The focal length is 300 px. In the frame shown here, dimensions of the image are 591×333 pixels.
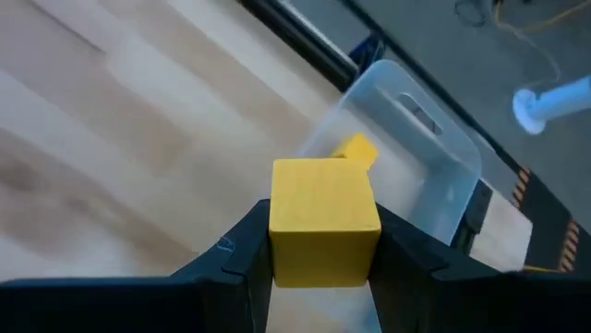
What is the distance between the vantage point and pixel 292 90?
0.309 metres

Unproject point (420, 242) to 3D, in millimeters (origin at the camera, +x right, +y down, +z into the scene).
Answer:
(31, 19, 73)

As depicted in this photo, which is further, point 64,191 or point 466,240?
point 466,240

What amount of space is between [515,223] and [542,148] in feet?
6.733

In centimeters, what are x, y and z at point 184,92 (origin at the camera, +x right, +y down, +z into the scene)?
(-9.8, -6.4, 26.6)

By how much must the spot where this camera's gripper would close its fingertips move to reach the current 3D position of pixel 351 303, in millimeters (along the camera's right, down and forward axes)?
(44, 116, 182)

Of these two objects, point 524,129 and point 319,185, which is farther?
point 524,129

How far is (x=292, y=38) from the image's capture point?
0.312 meters

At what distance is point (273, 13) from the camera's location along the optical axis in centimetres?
30.4

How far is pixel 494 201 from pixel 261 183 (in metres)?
0.307

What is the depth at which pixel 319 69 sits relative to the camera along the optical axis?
323 mm

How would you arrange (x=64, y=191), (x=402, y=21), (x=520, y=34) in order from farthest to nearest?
1. (x=520, y=34)
2. (x=402, y=21)
3. (x=64, y=191)

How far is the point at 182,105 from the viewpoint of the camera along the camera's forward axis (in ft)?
0.865

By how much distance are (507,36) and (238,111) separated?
2.452 m

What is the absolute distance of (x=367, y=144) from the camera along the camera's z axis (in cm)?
29.2

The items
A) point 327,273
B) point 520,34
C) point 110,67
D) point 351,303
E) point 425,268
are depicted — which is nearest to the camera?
point 425,268

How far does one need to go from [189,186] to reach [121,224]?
2.28 inches

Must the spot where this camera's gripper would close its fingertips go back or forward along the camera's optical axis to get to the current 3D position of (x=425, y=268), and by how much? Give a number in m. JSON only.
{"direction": "back", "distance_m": 0.046}

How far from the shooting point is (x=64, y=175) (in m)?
0.221

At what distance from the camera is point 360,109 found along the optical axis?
0.328 metres

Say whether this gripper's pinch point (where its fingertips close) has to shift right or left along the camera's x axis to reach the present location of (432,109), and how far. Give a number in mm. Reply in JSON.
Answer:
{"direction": "right", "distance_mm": 125}

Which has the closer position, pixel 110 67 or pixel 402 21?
pixel 110 67

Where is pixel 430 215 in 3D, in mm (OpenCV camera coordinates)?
(140, 51, 308)

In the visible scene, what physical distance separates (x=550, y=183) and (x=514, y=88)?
65.6 centimetres

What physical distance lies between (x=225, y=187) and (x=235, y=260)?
0.682ft

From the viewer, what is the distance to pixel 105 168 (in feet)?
0.763

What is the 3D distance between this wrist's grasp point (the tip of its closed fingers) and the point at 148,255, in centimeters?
18.5
